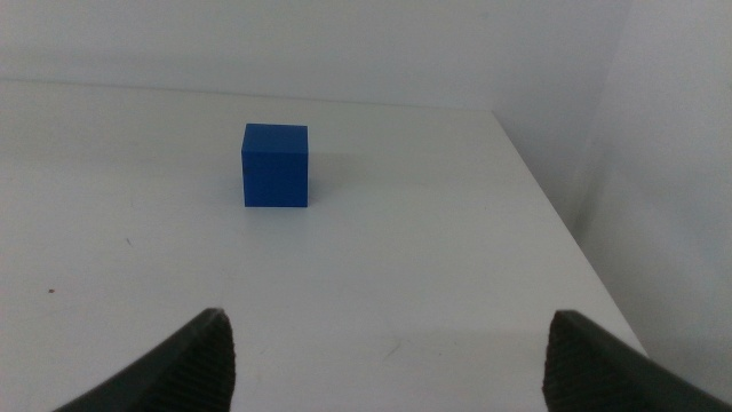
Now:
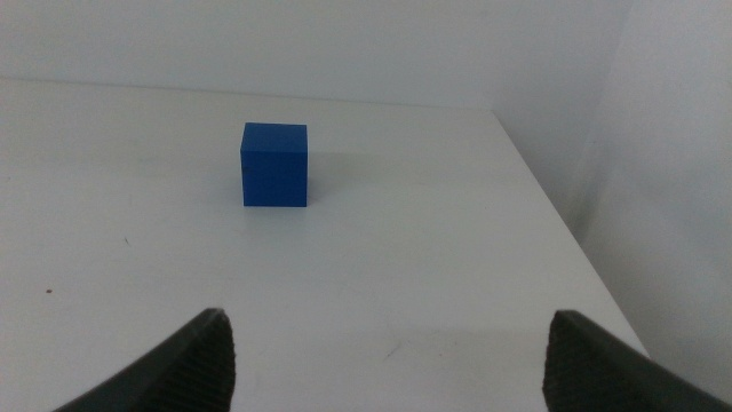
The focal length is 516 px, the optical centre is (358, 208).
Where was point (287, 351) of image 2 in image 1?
[288, 351]
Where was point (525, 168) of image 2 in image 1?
[525, 169]
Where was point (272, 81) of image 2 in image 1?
[273, 82]
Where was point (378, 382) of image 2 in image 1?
[378, 382]
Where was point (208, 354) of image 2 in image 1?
on the gripper
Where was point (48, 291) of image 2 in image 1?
[50, 291]
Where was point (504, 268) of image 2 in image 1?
[504, 269]
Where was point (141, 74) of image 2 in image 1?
[142, 75]
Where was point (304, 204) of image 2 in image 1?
[305, 204]
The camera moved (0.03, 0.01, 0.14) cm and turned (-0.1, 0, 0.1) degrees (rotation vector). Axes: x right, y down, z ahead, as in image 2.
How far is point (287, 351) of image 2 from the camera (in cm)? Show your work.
Match in image 1: (288, 351)
Lens distortion: small
Corrected for the turn = (288, 351) rotated by (0.1, 0, -0.1) degrees = (288, 350)
Shift in x = 288 - 287 = 1 px, too small to triangulate
Estimated depth ≈ 29.6 cm
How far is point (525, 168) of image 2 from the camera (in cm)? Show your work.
Match in image 1: (525, 169)
Lens distortion: small
Corrected for the turn = (525, 169) rotated by (0.1, 0, -0.1) degrees = (525, 168)
Shift in x = 525 - 525 = 0 px, too small to triangulate
Estimated depth ≈ 53.6 cm
